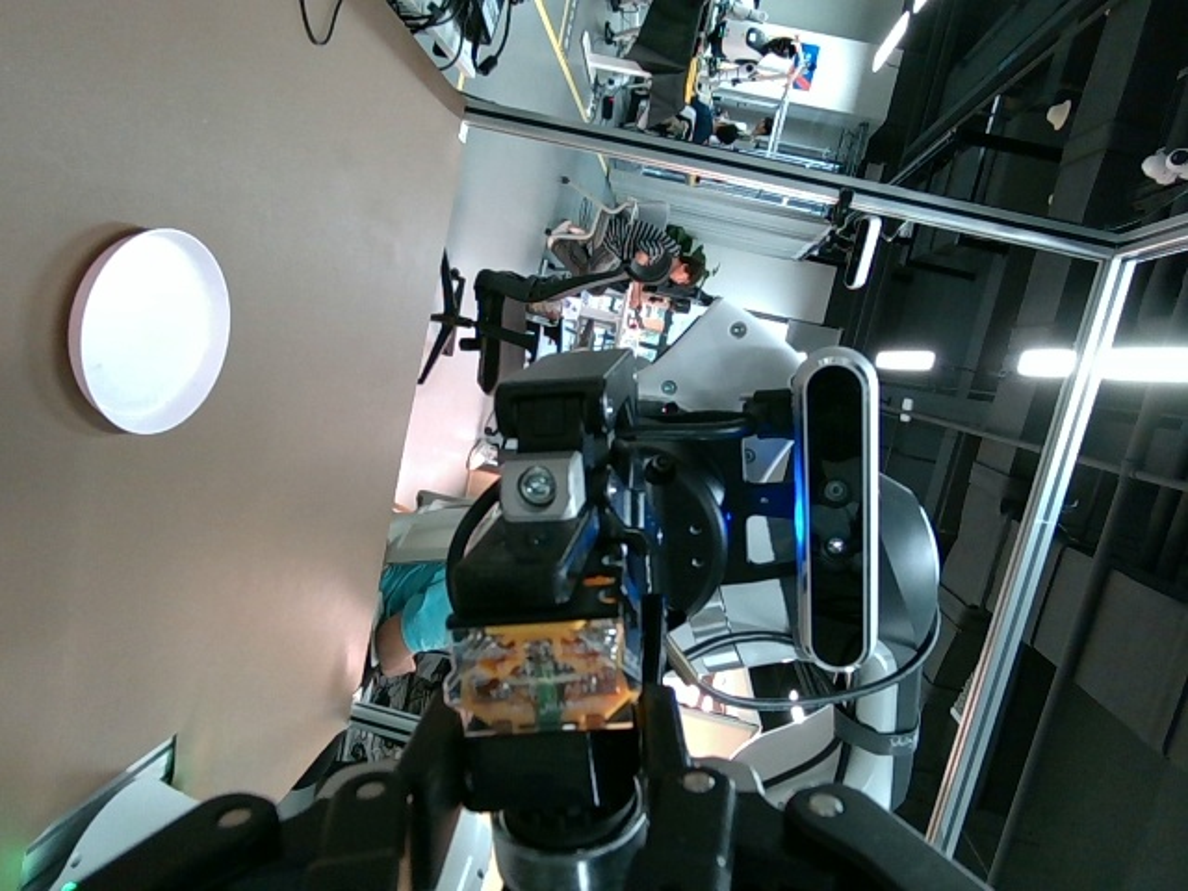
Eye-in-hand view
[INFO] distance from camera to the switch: 5.4in.
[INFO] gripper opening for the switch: 0.8in.
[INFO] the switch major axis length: 1.4in.
